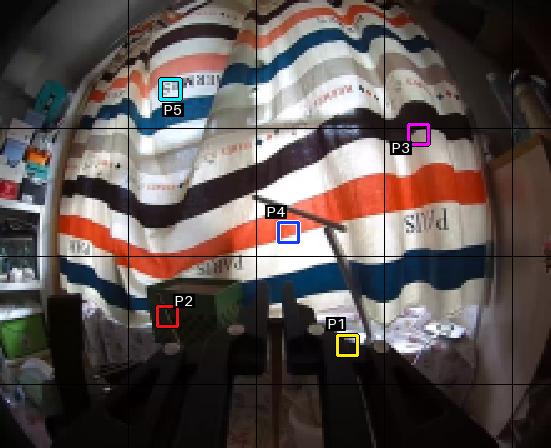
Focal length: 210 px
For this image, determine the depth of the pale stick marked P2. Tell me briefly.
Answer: The distance between the lens and the pale stick marked P2 is 36.0 cm.
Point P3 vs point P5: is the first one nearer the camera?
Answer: yes
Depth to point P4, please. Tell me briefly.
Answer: Measured from the camera, point P4 is 45.9 cm away.
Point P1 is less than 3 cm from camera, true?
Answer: no
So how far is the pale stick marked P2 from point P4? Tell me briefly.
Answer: The distance separating the pale stick marked P2 and point P4 is roughly 31.0 cm.
